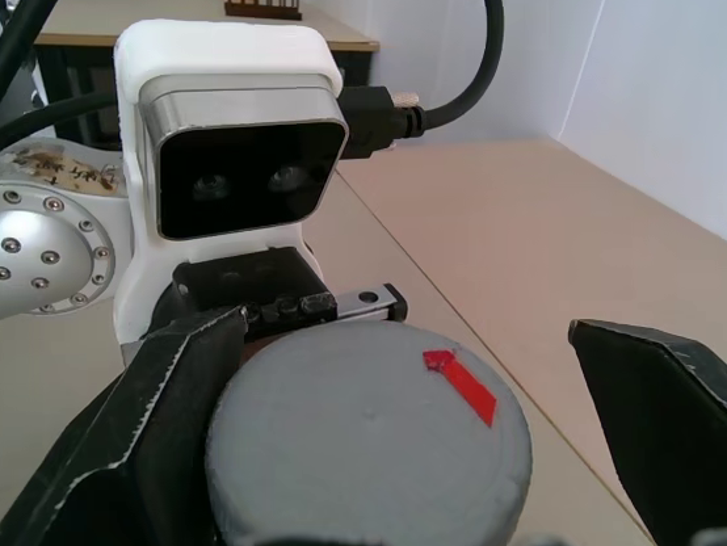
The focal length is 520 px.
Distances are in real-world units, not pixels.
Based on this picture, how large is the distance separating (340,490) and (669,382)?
0.048 m

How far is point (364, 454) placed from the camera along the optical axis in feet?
0.238

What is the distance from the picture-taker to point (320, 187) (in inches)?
5.19

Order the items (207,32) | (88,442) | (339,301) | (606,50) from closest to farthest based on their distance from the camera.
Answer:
1. (88,442)
2. (207,32)
3. (339,301)
4. (606,50)

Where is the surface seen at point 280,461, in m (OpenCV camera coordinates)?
(-0.012, 0.026, 0.072)

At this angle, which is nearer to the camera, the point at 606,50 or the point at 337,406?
the point at 337,406

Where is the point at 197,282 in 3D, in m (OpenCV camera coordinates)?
(-0.043, 0.003, 0.135)

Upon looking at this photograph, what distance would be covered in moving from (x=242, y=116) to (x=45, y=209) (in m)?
0.098

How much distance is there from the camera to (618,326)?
88 mm

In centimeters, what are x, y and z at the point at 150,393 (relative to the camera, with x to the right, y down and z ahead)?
(-2.6, 1.5, 6.4)

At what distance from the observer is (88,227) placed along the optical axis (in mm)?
171

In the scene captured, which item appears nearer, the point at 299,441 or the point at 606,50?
the point at 299,441

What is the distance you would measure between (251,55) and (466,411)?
3.18 inches

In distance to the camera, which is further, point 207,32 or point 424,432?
point 207,32

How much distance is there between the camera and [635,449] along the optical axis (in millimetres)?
78

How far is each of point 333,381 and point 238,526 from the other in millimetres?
25

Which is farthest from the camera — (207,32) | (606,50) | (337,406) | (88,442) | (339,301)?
(606,50)

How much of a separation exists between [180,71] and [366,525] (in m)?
0.088

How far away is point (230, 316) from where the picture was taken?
8.8 cm

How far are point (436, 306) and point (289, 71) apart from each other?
34.3 cm

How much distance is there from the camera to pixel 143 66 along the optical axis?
99 millimetres

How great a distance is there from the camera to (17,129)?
0.442 ft

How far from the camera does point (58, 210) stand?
164 mm
